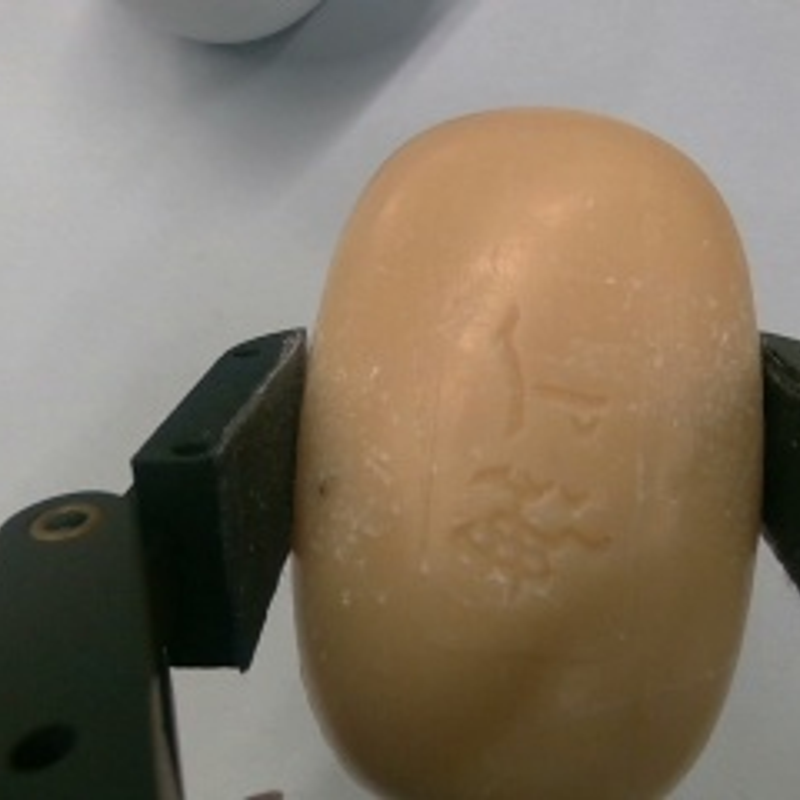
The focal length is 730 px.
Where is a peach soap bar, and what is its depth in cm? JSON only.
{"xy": [528, 491], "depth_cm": 7.5}
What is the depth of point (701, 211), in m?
0.086
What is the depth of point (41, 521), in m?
0.070
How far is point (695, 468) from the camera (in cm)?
7.8
